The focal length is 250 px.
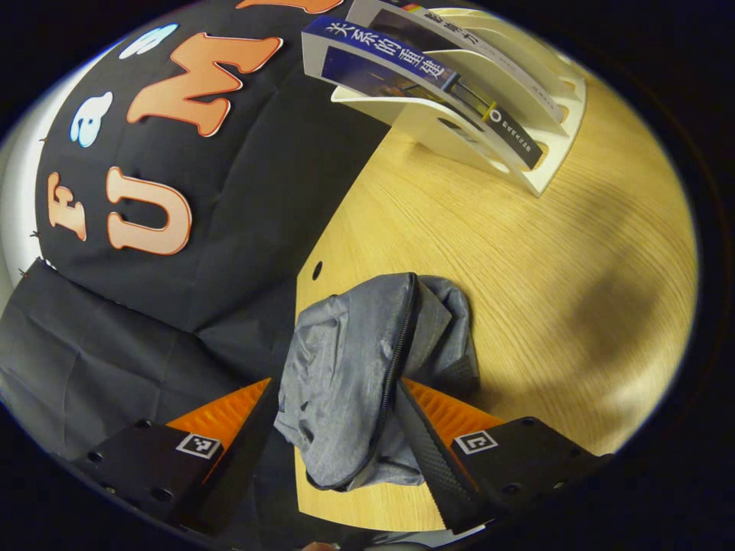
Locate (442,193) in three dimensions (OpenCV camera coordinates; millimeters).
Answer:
(110, -131, 320)

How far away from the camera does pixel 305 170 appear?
0.583 m

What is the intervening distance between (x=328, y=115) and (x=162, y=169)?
47.4cm

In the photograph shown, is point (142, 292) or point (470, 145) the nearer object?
point (470, 145)

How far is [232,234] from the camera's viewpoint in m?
0.642

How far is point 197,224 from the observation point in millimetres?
580

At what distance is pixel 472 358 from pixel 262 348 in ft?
3.113

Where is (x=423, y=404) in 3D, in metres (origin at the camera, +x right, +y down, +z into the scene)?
(0.032, 0.075, 0.110)

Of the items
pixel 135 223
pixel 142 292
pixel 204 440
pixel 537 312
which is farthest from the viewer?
pixel 142 292

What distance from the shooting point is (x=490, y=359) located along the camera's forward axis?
0.593 feet

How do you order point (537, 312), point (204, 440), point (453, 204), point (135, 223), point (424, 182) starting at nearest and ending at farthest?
point (204, 440) < point (537, 312) < point (453, 204) < point (424, 182) < point (135, 223)

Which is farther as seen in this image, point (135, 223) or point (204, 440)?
point (135, 223)

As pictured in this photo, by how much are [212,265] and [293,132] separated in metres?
0.535

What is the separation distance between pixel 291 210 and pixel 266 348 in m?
0.665

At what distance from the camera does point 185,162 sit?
0.443 meters

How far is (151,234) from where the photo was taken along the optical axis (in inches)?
20.91

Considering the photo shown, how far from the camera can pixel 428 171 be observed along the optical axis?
365 millimetres

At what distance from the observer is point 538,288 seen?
0.167 meters

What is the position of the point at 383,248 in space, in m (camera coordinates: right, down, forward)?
(0.028, -0.051, 0.406)

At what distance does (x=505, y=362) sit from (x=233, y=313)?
946 mm

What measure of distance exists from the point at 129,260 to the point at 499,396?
40.68 inches

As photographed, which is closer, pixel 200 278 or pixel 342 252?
pixel 342 252

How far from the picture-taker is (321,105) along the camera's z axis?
0.467 m
